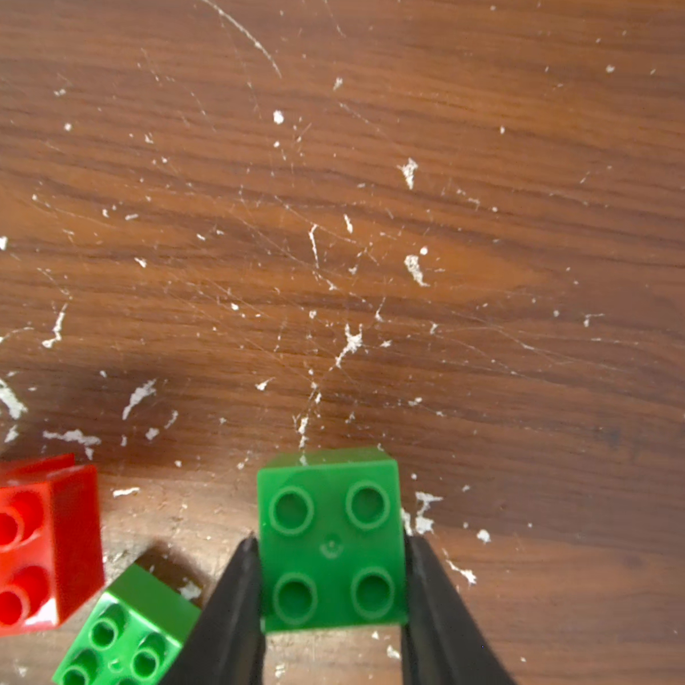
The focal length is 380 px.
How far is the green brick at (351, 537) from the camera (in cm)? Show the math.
True size ≈ 3.1 cm
Opposite edges: (259, 544), (402, 534)
Size in pixels = √((402 − 259)² + (544 − 534)²) = 143 px
Depth = focal length × true size / size in pixels = 380 × 3.1 / 143 = 8.2 cm
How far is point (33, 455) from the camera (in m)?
0.152
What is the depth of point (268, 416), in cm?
15.2
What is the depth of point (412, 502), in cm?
14.9
